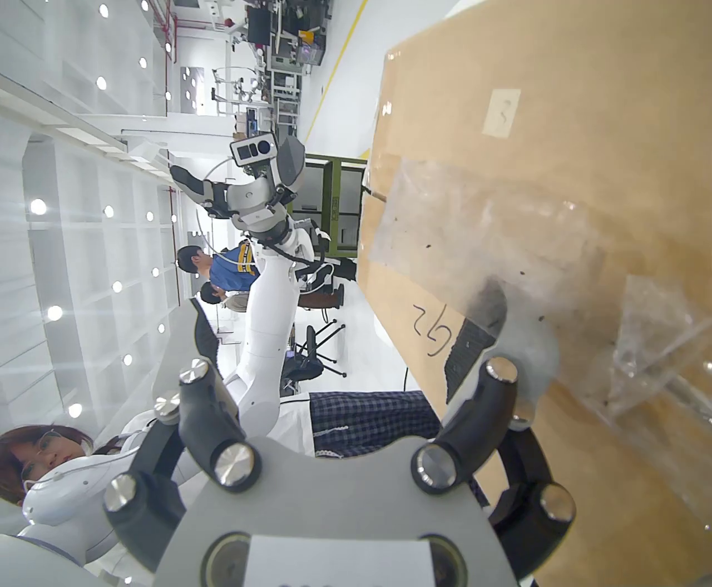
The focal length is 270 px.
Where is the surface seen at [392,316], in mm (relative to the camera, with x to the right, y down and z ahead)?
(42, 33, 248)

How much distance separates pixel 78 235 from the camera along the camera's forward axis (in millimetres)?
3826

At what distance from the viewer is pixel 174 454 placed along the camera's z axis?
7.1 cm

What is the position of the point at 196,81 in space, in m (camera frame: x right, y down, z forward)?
(-3.069, -4.067, 5.146)

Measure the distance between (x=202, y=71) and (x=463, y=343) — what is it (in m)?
7.223

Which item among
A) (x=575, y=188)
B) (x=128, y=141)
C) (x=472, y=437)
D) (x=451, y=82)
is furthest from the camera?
(x=128, y=141)

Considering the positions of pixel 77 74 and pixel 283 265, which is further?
pixel 77 74

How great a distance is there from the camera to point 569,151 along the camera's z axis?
0.087m

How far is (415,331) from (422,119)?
152mm

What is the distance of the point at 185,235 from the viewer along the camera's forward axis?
241.57 inches

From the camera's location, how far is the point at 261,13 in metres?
3.108

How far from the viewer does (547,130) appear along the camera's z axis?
0.310 ft

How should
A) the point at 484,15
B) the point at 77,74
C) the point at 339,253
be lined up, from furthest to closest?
the point at 77,74, the point at 339,253, the point at 484,15

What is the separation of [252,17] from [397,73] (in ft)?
14.753

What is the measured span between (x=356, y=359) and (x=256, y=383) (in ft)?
7.549

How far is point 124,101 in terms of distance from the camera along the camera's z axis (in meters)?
4.465

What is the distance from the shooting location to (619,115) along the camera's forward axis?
0.072 metres

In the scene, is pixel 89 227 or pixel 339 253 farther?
pixel 89 227

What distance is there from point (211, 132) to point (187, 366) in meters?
6.137

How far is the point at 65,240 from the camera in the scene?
142.17 inches

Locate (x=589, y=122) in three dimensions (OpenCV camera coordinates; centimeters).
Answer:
(8.1, -5.3, 8.0)

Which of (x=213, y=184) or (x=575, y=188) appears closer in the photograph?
(x=575, y=188)

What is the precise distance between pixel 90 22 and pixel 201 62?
188.8cm
